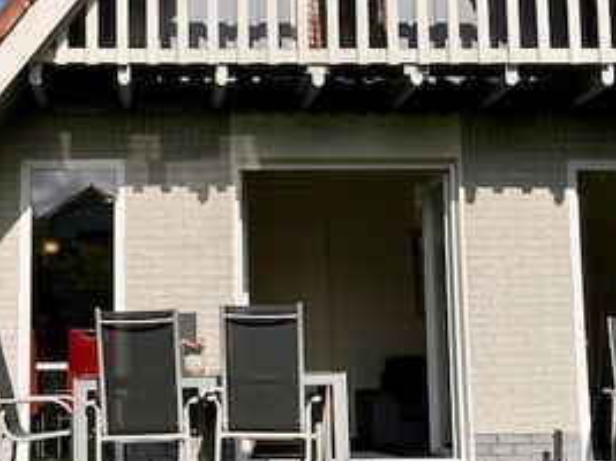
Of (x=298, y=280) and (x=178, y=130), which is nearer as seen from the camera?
(x=178, y=130)

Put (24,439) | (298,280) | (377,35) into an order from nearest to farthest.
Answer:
1. (24,439)
2. (377,35)
3. (298,280)

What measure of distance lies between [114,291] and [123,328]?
5.87 feet

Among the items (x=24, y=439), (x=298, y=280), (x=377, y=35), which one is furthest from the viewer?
(x=298, y=280)

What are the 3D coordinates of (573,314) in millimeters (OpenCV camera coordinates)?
(1803, 568, 8550)

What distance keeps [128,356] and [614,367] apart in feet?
10.6

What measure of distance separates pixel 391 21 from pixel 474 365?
7.97ft

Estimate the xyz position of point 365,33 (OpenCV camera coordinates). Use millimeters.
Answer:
(361, -1244, 7687)

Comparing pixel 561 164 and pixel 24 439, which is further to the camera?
pixel 561 164

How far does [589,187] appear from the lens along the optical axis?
29.1ft

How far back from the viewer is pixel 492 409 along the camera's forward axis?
8.47 metres

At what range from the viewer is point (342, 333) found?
13.1 meters

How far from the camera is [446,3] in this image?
8304 mm

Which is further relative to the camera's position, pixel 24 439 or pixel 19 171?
pixel 19 171

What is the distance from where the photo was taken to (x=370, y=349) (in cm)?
1302

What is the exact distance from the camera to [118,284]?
8229mm

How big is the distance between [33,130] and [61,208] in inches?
22.5

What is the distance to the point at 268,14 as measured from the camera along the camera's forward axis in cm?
752

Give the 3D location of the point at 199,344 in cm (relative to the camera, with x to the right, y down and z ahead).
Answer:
(-71, 74, 799)

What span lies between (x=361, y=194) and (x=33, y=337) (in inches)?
220

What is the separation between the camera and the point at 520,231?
859 centimetres

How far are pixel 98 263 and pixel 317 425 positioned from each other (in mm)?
2059

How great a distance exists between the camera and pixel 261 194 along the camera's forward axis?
42.8 feet
